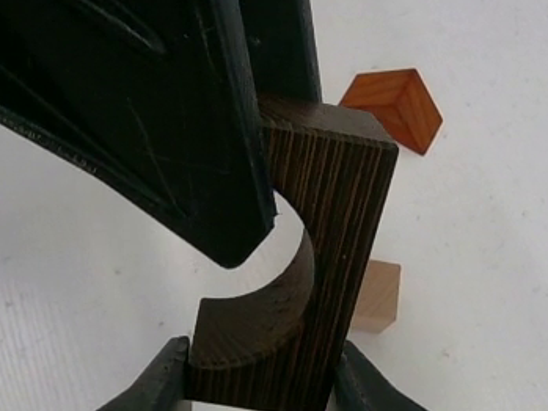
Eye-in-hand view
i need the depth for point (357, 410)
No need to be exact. Around 0.10 m.
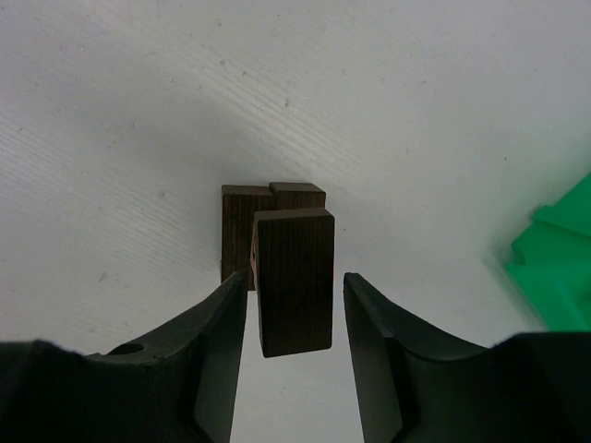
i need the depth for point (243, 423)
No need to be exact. Around 0.28 m.
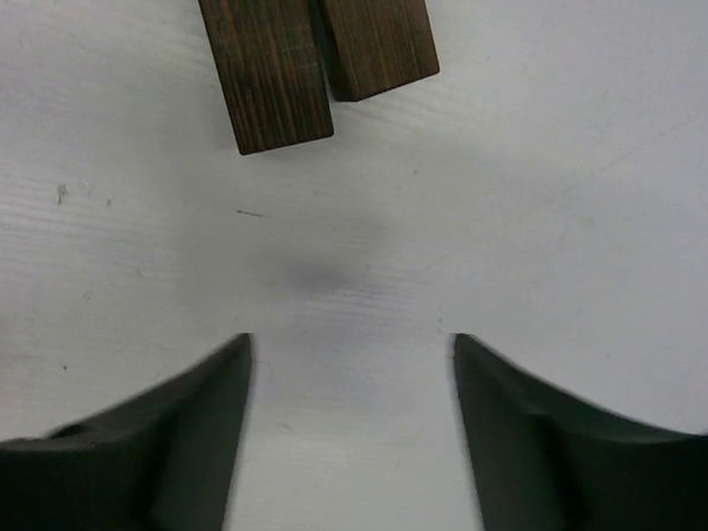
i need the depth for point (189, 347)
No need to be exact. Around 0.18 m.
